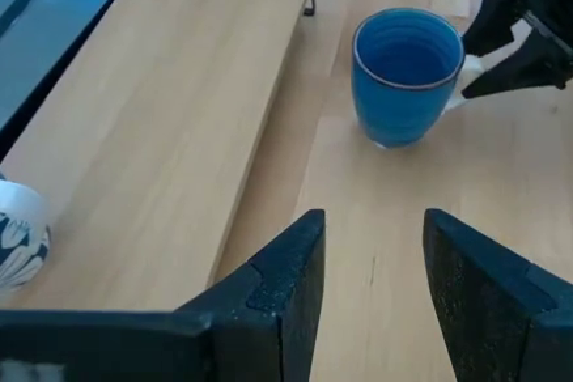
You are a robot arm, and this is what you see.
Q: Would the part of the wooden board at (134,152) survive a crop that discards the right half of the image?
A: yes
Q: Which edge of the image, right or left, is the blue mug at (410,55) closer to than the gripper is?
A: right
